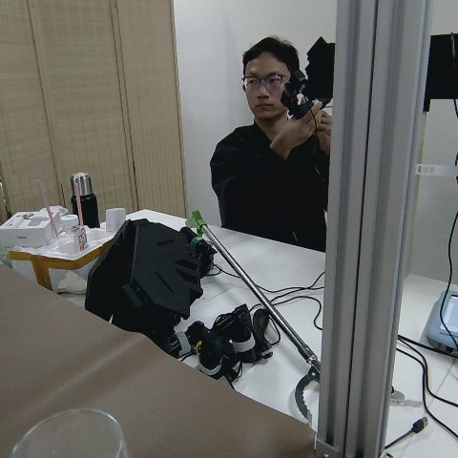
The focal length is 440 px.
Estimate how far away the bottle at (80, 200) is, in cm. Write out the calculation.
Physical span ≈ 6.5 cm
Endpoints: (72, 202), (95, 198)
Span in the image = √((95 - 72)² + (202 - 198)²) = 23 px
Distance = focal length · physical span / span in the image = 440 · 6.5 / 23 = 124.3 cm
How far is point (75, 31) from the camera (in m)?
1.975
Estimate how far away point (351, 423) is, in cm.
42.9
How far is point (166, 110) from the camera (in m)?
2.450
